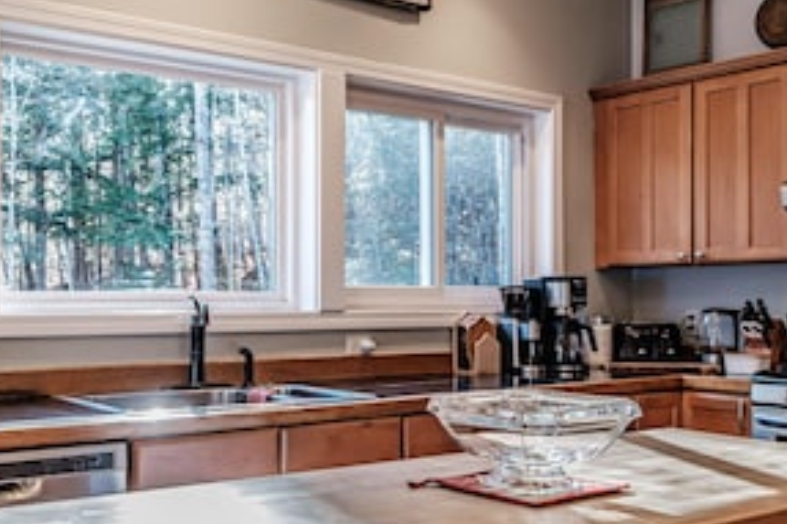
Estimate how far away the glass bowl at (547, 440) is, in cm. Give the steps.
Edges: (430, 412), (640, 412)
True span: about 32.8 cm
Span in the image = 640 - 430 = 210 px
Focal length: about 1010 px
Depth = focal length * true span / span in the image = 1010 * 32.8 / 210 = 157.8 cm
